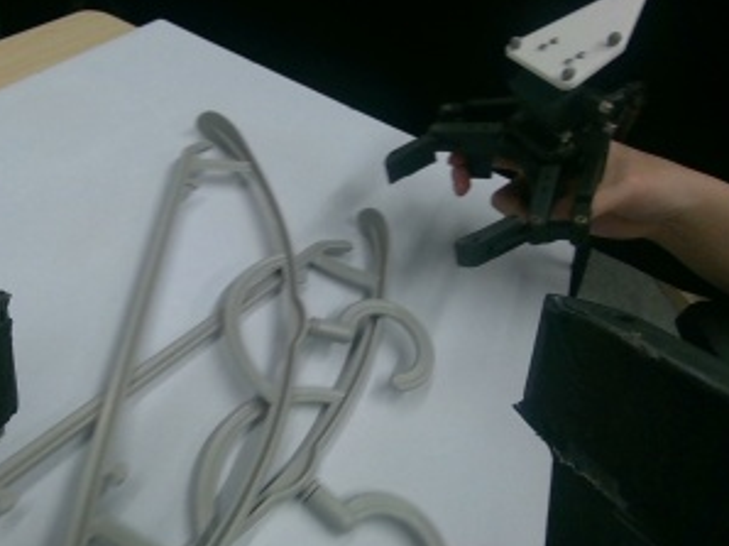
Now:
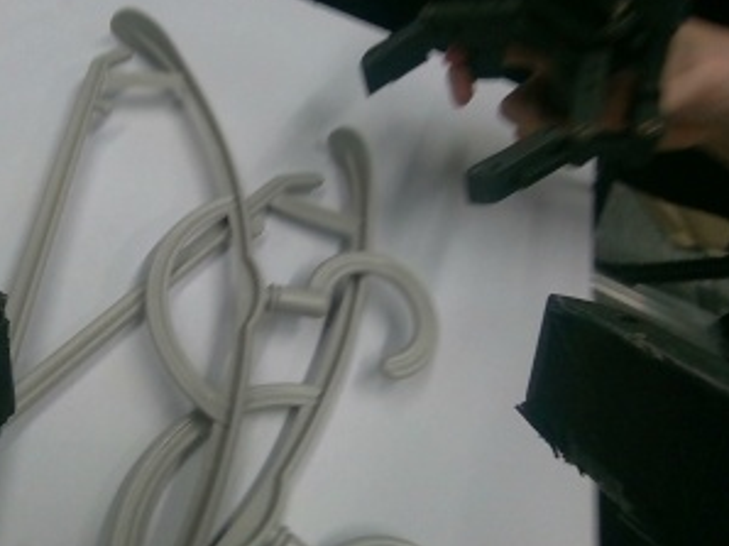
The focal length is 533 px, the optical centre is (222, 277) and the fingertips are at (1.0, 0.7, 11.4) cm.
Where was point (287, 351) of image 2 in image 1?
[322, 366]
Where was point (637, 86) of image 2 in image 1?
[578, 191]
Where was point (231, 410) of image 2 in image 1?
[282, 397]
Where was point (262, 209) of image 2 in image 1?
[306, 265]
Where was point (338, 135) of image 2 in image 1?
[365, 213]
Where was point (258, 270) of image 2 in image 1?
[303, 306]
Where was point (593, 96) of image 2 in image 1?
[547, 195]
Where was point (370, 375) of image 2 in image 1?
[382, 389]
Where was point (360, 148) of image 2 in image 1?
[382, 223]
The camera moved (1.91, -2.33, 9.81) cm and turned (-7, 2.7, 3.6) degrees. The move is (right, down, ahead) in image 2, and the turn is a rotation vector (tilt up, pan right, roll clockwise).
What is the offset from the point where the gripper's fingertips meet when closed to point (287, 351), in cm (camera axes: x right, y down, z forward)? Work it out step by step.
Match in image 1: (322, 366)
Lens distortion: small
With the camera's turn undone = (322, 366) rotated by (7, -2.7, -3.6) degrees = (298, 294)
Shift in y = 294 - 351 = -57 px
Pixels from centre = 294 - 277 = 17 px
Depth = (focal length * move down - pixels from centre * move ahead) / shift = (533 * (-2.33) - 17 * 9.81) / (-57) = (-1241.89 - 166.77) / (-57) = -1408.66 / (-57) = 24.7 cm
Right of the camera = (x - centre x) * depth / focal length = (287 - 222) * 24.7 / 533 = 3.0 cm
Down from the camera = (y - centre y) * depth / focal length = (351 - 277) * 24.7 / 533 = 3.4 cm
From the fingertips = (right, down, depth) - fingertips = (3.0, 3.4, 24.7) - (1.0, 0.7, 11.4) = (2.0, 2.7, 13.3) cm
Between the fingers? no
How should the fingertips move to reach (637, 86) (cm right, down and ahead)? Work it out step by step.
Match in image 1: (578, 191)
Lens distortion: small
With the camera's turn undone = (578, 191) rotated by (7, -2.7, -3.6) degrees = (545, 104)
Shift in x = 545 - 637 = -92 px
Pixels from centre = 545 - 222 = 323 px
Depth = (focal length * move right - pixels from centre * move ahead) / shift = (533 * 1.91 - 323 * 9.81) / (-92) = (1018.03 - 3168.63) / (-92) = -2150.6 / (-92) = 23.4 cm
Right of the camera: about 18.4 cm
Down from the camera: about -8.4 cm
From the fingertips = (right, down, depth) - fingertips = (18.4, -8.4, 23.4) - (1.0, 0.7, 11.4) = (17.4, -9.1, 12.0) cm
Between the fingers? no
